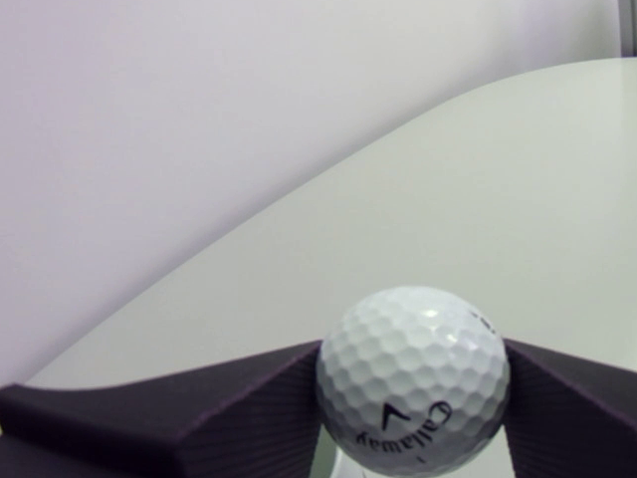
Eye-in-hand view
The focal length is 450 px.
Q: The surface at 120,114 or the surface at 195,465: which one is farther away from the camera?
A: the surface at 120,114
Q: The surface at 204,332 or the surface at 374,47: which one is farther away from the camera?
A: the surface at 374,47
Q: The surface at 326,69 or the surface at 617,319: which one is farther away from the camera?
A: the surface at 326,69
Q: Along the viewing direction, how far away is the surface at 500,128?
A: ~0.562 metres
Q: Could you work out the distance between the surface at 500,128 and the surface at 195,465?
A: ~0.595 metres
